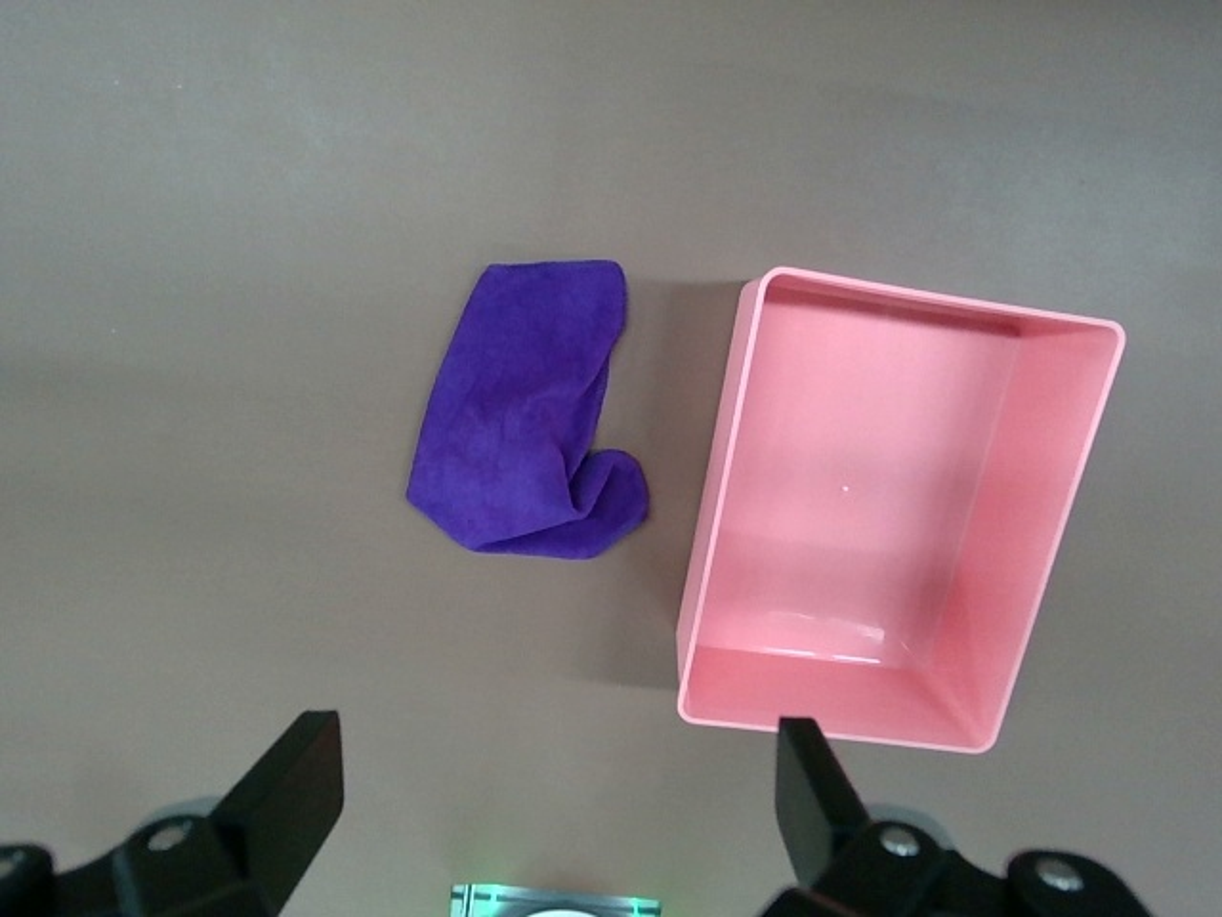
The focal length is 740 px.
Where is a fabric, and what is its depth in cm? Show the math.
Position in the image: (506, 472)
Edges: (511, 267), (531, 552)
Span in the image = sqrt((531 - 511)^2 + (552 - 267)^2) = 286 px
Actual span: about 22.1 cm
Distance = focal length * actual span / span in the image = 740 * 22.1 / 286 = 57.2 cm
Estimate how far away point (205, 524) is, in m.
0.587
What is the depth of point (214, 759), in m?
0.643
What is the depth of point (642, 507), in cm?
58.4
